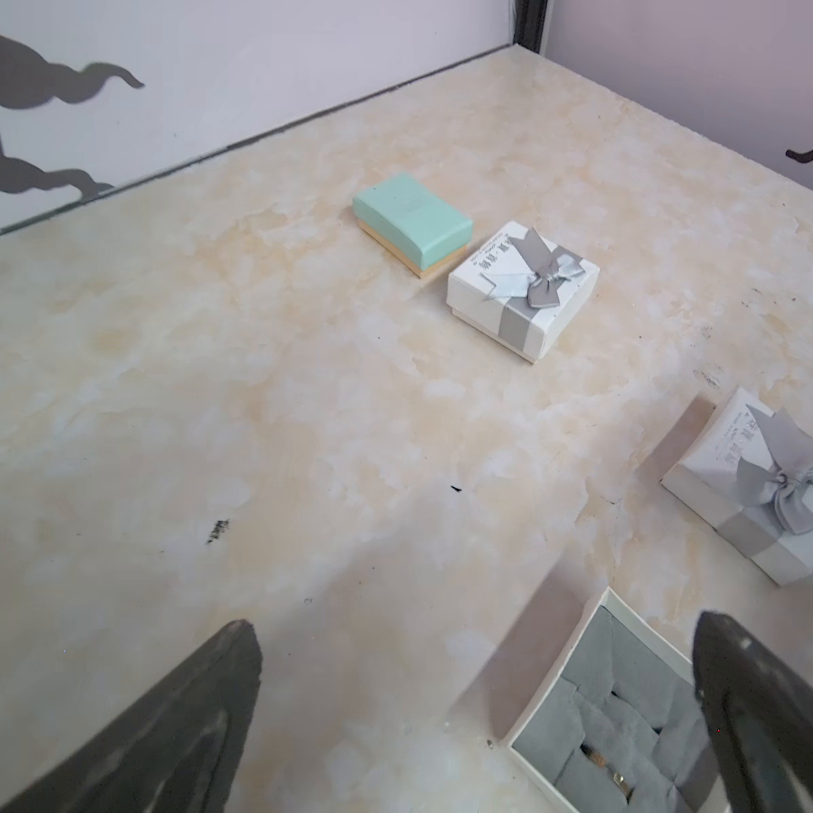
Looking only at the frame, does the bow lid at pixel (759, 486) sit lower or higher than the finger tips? In the frame, the bow lid at pixel (759, 486) appears higher than the finger tips.
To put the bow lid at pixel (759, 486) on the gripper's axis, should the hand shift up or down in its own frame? In gripper coordinates, pointing straight at the bow lid at pixel (759, 486) requires the gripper to move down.
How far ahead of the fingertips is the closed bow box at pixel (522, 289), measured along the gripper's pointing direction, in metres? The remaining forward travel before the fingers are even with the closed bow box at pixel (522, 289) is 0.220 metres.
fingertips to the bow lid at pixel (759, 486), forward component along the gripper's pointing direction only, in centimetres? In the pointing direction, the distance still to close between the jaws and the bow lid at pixel (759, 486) is 12.8 centimetres.
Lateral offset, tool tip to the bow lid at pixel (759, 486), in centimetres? The off-center distance of the bow lid at pixel (759, 486) from the gripper centerline is 14.9 centimetres right.
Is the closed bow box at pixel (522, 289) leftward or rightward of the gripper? With the gripper as reference, the closed bow box at pixel (522, 289) sits to the right.
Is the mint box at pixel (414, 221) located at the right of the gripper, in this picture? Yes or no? No
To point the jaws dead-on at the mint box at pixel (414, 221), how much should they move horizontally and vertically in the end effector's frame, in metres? The in-plane displacement from the gripper axis to the mint box at pixel (414, 221) amounts to 0.042 metres left and 0.040 metres up.
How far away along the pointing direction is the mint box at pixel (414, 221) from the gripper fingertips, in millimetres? Along the gripper's pointing direction, the mint box at pixel (414, 221) lies ahead of the fingertips by 283 millimetres.
